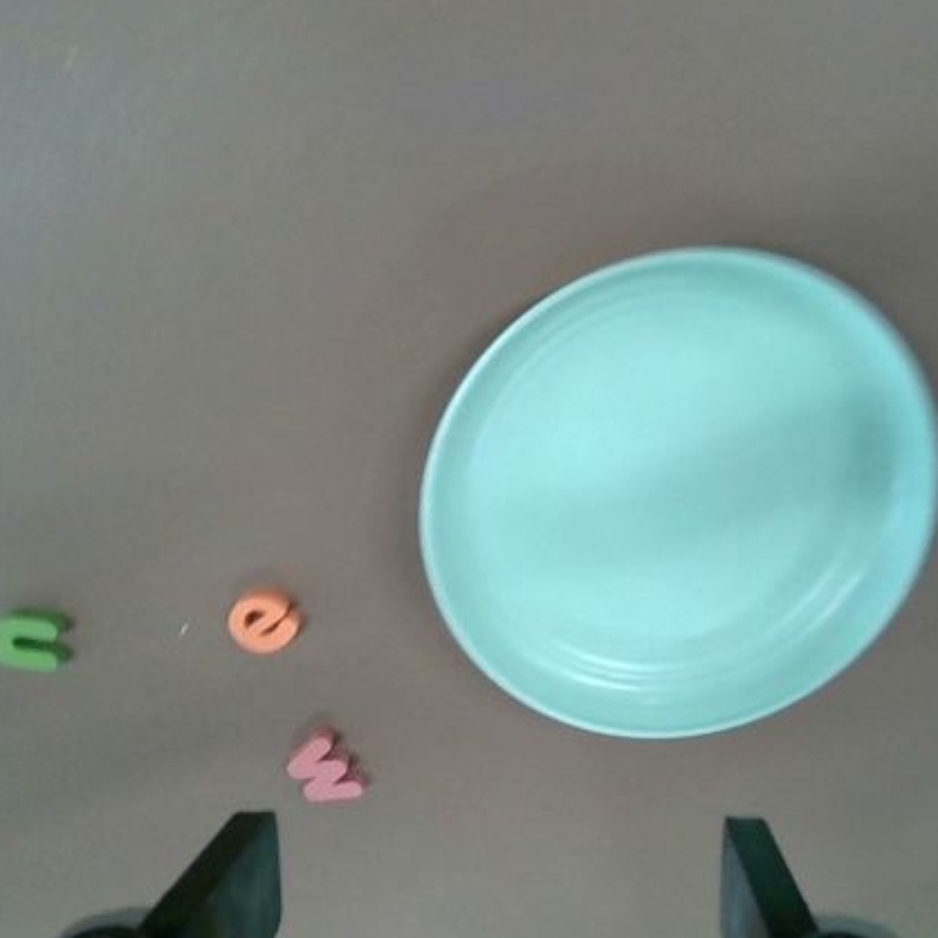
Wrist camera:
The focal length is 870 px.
left or right of the gripper, the round mint-green plate at column 685, row 465?
=> Right.
What is the projected distance from the fingertips to the round mint-green plate at column 685, row 465 along the approach direction?
=> About 19 centimetres.
Looking through the gripper camera, what's the vertical distance between the gripper's aim line and the round mint-green plate at column 685, row 465?
=> 6 centimetres up.
